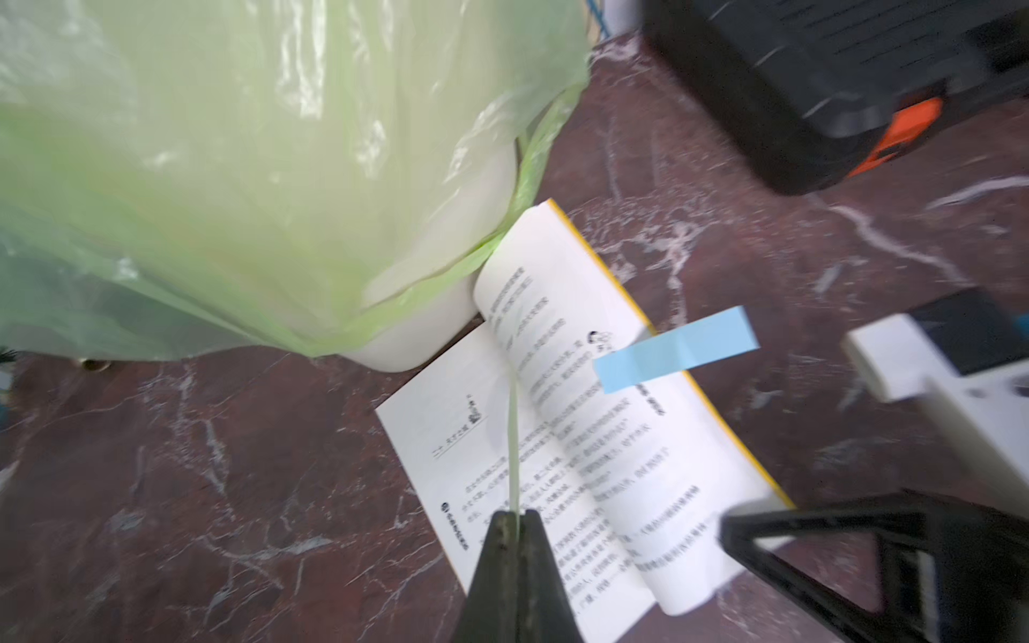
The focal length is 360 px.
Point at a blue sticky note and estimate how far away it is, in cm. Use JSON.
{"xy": [677, 347], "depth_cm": 17.6}
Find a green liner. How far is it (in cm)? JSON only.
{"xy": [223, 166], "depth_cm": 10.0}
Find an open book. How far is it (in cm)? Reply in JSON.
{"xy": [556, 424], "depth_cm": 22.0}
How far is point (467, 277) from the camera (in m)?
0.246
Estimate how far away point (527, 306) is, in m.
0.220
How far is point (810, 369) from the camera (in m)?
0.270
